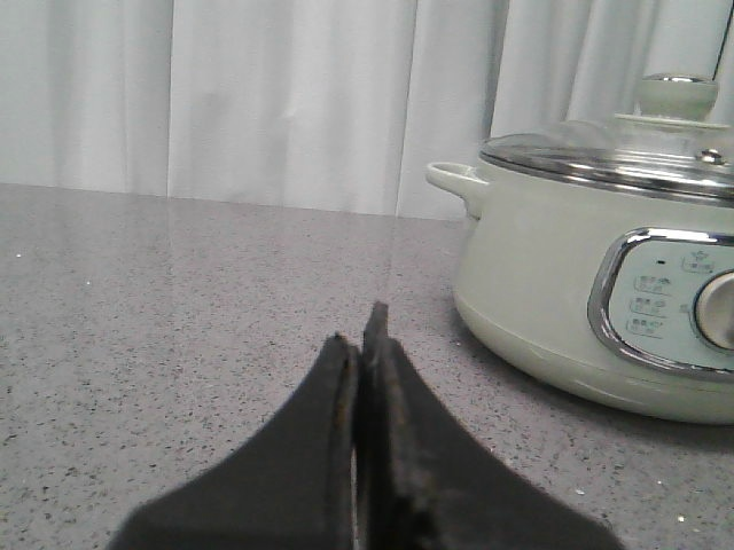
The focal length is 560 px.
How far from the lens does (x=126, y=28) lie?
0.716 meters

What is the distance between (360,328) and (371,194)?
1.310 feet

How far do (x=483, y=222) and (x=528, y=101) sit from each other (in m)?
0.440

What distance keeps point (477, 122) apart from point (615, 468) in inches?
21.80

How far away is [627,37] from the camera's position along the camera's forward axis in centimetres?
73.3

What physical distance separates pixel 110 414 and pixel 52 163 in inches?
23.88

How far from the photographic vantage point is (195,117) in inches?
29.63

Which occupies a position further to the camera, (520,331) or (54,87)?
(54,87)

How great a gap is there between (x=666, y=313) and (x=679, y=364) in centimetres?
2.7

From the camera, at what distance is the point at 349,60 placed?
73.3 cm

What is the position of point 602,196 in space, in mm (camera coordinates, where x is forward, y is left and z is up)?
(292, -121, 27)

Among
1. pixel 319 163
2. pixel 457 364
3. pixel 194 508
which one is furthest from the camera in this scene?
pixel 319 163

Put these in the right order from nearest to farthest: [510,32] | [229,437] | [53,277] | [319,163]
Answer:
1. [229,437]
2. [53,277]
3. [510,32]
4. [319,163]

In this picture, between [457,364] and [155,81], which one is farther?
[155,81]

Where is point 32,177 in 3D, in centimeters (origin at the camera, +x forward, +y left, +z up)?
(78.3, 46.3, 10.0)

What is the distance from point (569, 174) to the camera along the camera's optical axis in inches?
11.99

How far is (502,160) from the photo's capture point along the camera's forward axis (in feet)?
1.150

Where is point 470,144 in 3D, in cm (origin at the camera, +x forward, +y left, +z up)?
(76.5, -14.0, 14.2)

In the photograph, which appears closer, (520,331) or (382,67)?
(520,331)

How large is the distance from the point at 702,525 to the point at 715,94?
25.4 centimetres

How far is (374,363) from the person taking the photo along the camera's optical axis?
11.4 centimetres

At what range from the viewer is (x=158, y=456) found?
262 millimetres

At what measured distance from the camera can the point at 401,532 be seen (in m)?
0.065
